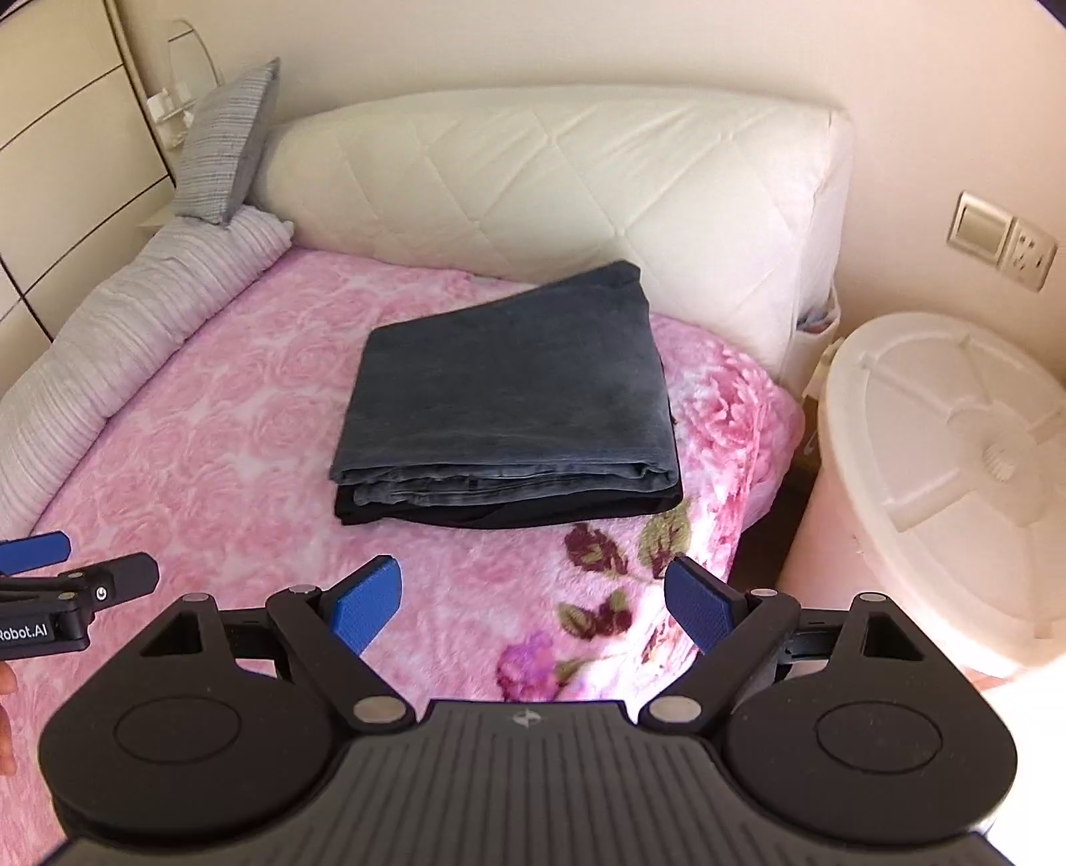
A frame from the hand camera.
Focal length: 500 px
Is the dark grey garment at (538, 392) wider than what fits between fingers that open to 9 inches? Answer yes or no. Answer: Yes.
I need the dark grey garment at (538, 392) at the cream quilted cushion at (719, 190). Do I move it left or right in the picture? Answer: Right.
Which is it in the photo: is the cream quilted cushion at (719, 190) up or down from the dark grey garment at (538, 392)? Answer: Up.
